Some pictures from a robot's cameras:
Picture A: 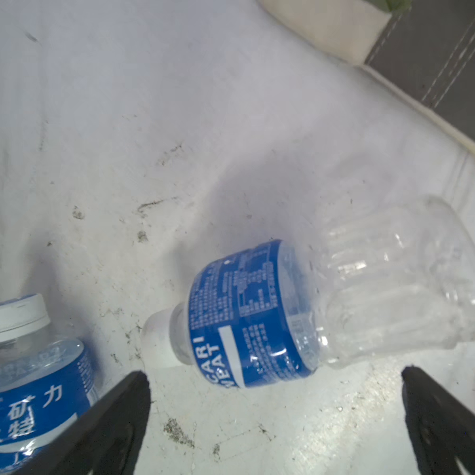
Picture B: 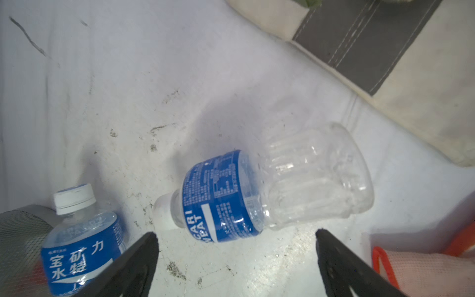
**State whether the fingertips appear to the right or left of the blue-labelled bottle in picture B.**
Right.

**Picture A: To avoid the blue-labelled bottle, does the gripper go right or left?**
Right.

